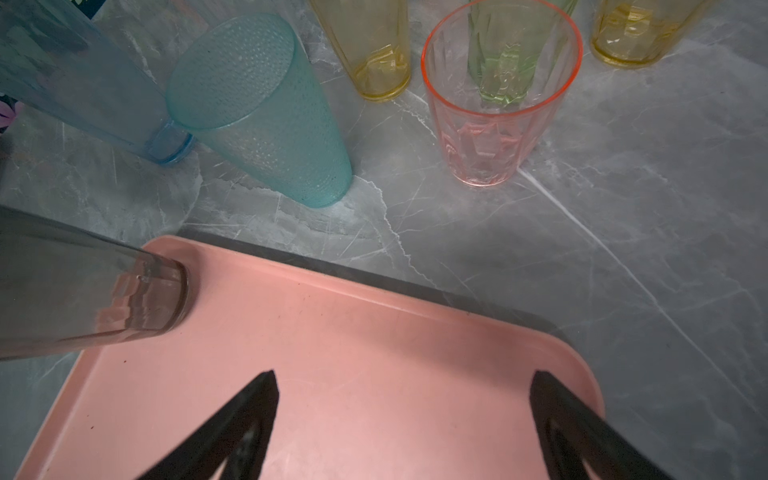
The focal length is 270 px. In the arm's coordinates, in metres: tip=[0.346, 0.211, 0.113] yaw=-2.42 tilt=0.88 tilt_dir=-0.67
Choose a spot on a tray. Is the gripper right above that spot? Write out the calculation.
Tray: at (403, 375)
Spot straight below the gripper: (428, 370)
Offset right in the image ≈ -0.018 m
Offset up in the image ≈ -0.003 m
Image right, in the arm's axes = (cos(yaw), sin(yaw)) = (cos(-2.42), sin(-2.42)) = (-0.751, -0.661)
Image up, in the arm's axes = (-sin(yaw), cos(yaw)) = (0.661, -0.751)
Move = offset right · image right + offset up · image up = -0.018 · (-0.751, -0.661) + (-0.003) · (0.661, -0.751) = (0.012, 0.014) m
New position = tip + move = (0.346, 0.211) + (0.012, 0.014) = (0.358, 0.225) m
Distance to move = √(0.012² + 0.014²) = 0.018 m
Lined up (within 0.02 m)? 0.018 < 0.02, so yes
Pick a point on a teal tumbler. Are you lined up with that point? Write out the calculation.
Teal tumbler: at (233, 87)
Spot straight below the gripper: (428, 370)
Offset right in the image ≈ -0.114 m
Offset up in the image ≈ 0.164 m
Image right, in the arm's axes = (cos(yaw), sin(yaw)) = (cos(-2.42), sin(-2.42)) = (-0.751, -0.661)
Image up, in the arm's axes = (-sin(yaw), cos(yaw)) = (0.661, -0.751)
Move = offset right · image right + offset up · image up = -0.114 · (-0.751, -0.661) + 0.164 · (0.661, -0.751) = (0.194, -0.048) m
New position = tip + move = (0.346, 0.211) + (0.194, -0.048) = (0.540, 0.163) m
Distance to move = √(0.194² + (-0.048)²) = 0.200 m
Lined up (within 0.02 m)? 0.200 ≥ 0.02, so no
